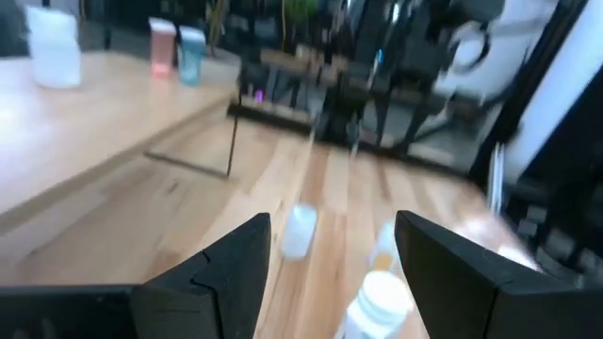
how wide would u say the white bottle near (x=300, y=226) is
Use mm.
~34 millimetres.
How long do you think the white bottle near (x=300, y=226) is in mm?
~68 millimetres.
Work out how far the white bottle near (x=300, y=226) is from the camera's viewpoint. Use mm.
~340 millimetres.
